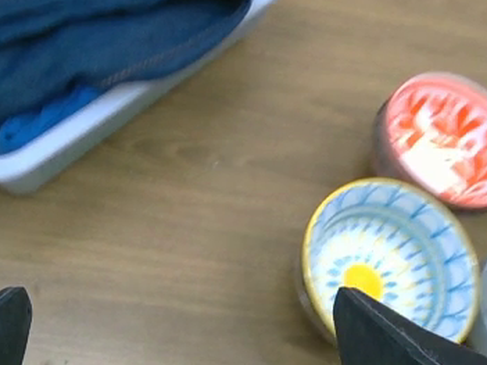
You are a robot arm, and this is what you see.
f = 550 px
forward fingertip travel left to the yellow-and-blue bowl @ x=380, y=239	167 millimetres
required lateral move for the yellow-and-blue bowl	Right
